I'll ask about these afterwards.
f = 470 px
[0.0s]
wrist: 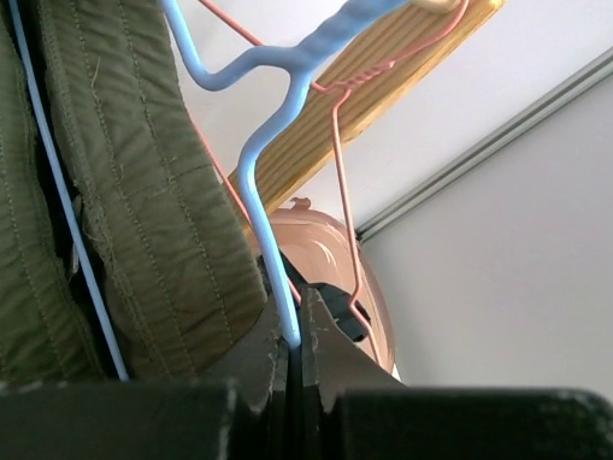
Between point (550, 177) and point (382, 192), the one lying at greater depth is point (382, 192).
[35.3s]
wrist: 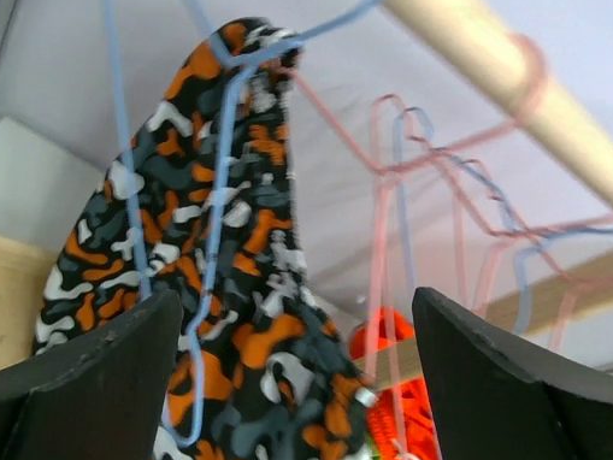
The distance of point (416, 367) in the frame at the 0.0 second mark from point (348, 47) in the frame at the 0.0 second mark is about 816 millimetres.
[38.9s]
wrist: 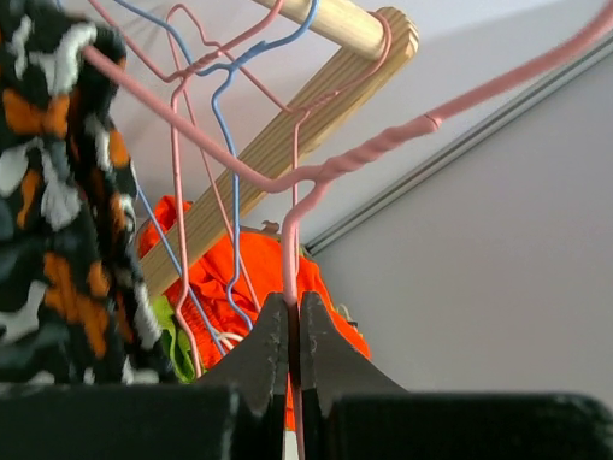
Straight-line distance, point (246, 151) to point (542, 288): 627 millimetres.
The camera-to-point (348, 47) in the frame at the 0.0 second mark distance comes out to 310 millimetres.
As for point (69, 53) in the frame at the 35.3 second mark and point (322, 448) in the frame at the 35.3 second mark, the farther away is point (69, 53) in the frame at the 35.3 second mark.
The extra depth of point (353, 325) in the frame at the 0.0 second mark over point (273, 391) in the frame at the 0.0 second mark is 596 millimetres.
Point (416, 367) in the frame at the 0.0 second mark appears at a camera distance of 989 millimetres.
